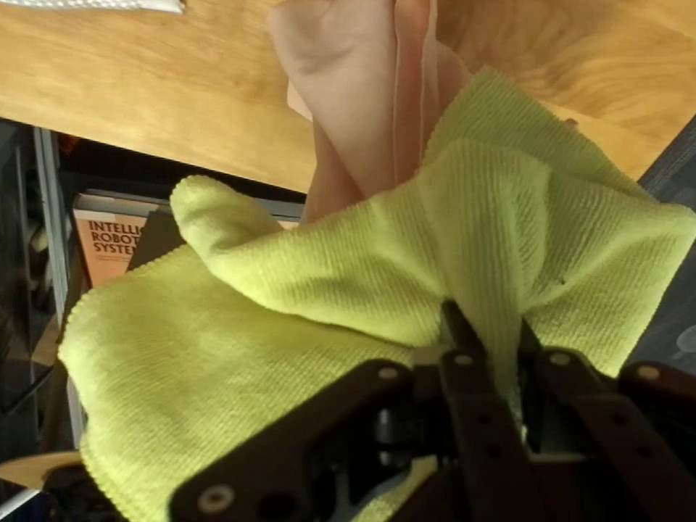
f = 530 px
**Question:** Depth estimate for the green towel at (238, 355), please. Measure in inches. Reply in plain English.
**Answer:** Close to 6.5 inches.

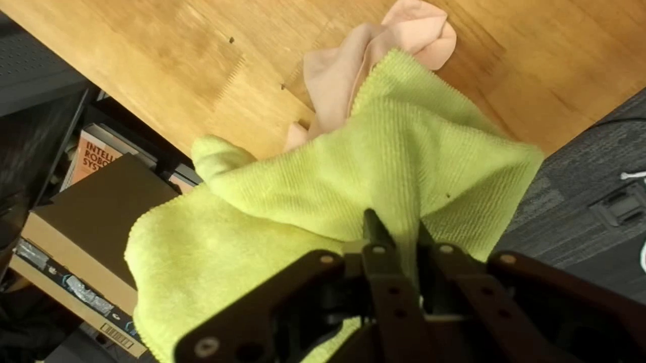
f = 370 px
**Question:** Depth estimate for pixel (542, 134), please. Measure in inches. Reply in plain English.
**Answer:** Close to 13.3 inches.

